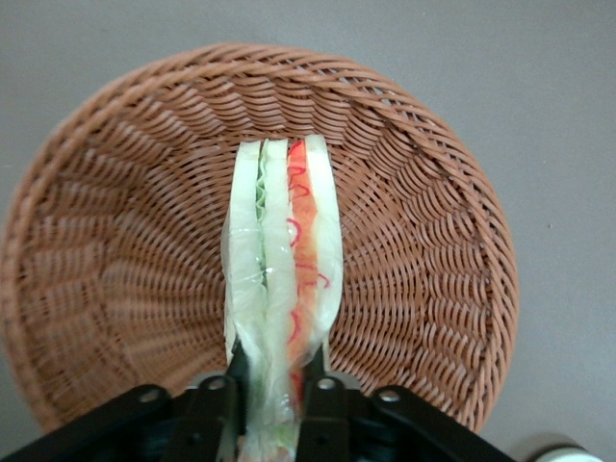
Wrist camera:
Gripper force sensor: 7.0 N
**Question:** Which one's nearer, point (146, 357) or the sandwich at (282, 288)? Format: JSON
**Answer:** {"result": "sandwich at (282, 288)"}

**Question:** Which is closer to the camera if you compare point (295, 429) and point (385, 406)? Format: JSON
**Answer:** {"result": "point (385, 406)"}

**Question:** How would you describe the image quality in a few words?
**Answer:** Slightly soft and grainy

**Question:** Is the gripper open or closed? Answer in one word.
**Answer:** Closed

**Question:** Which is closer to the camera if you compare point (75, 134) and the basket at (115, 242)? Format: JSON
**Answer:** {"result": "point (75, 134)"}

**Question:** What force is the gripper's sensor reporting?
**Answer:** The gripper's force sensor reports 7.0 N.

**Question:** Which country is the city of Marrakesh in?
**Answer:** Marrakesh is in Morocco.

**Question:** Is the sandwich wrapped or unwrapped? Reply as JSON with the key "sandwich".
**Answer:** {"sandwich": "wrapped"}

